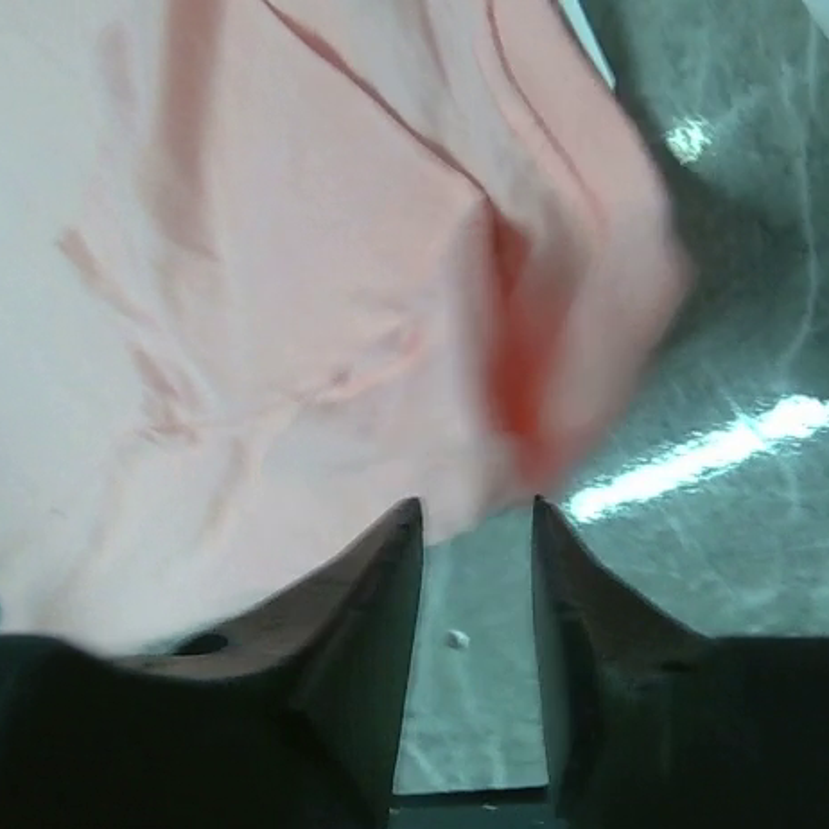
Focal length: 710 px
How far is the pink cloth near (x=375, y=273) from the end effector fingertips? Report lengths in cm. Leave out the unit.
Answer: 11.7
